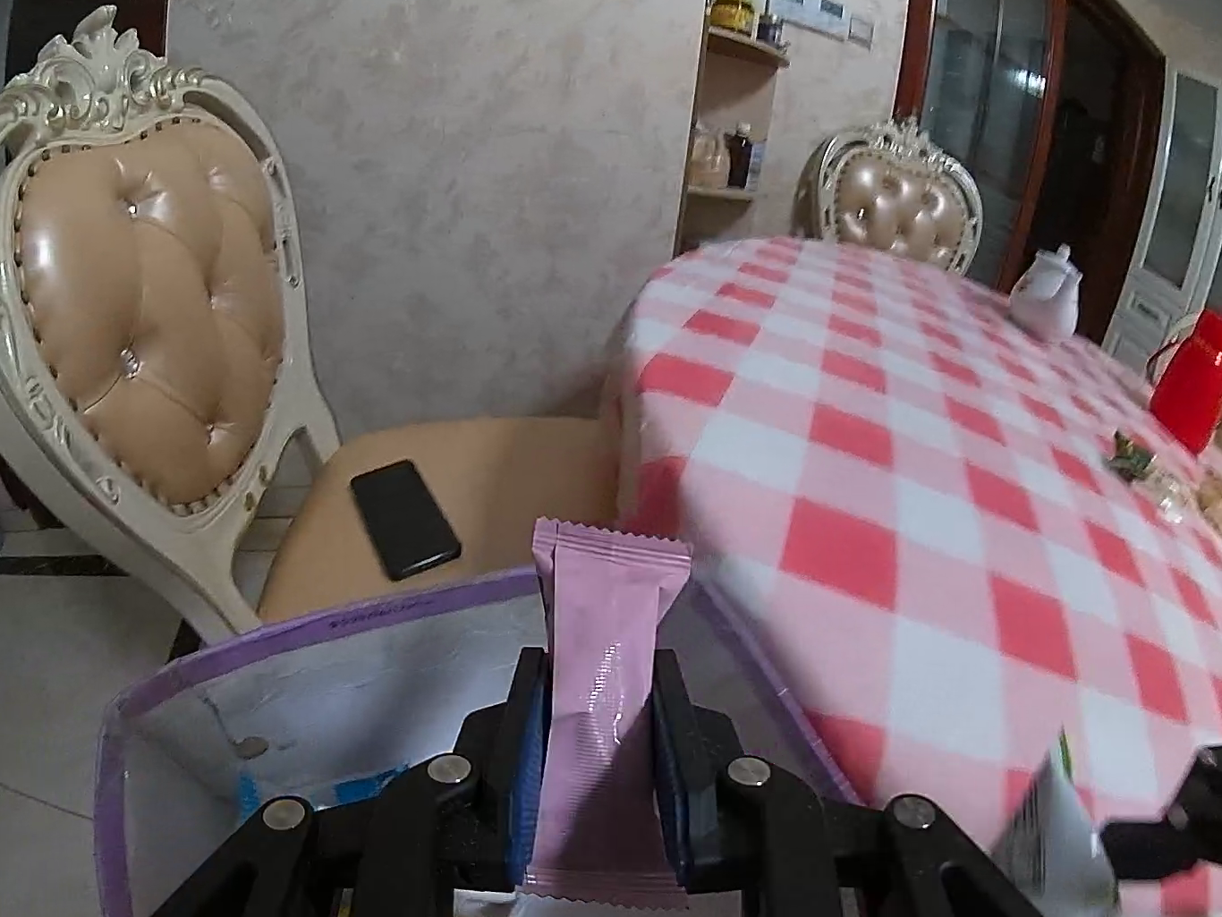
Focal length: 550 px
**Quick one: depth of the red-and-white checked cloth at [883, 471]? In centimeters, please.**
Approximately 27.3 centimeters.

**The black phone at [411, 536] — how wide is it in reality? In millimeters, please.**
I'd say 79 millimeters.

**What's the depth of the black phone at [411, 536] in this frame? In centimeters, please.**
Around 51.8 centimeters.

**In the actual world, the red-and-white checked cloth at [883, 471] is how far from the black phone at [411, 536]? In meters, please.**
Roughly 0.418 meters in a straight line.

